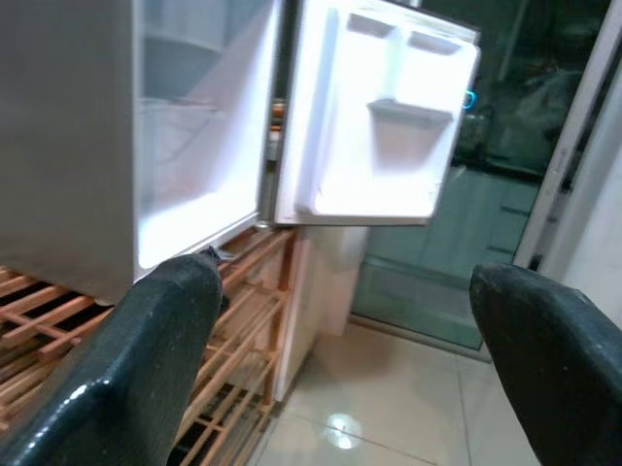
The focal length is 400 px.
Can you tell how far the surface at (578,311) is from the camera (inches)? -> 2.7 in or so.
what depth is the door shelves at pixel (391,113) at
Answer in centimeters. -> Around 82.2 cm.
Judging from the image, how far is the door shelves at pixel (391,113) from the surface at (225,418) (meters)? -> approx 0.775 m
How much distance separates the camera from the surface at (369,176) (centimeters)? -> 86.4 cm or so.
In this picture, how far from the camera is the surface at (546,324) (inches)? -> Close to 2.8 in.
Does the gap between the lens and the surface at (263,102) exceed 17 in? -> yes
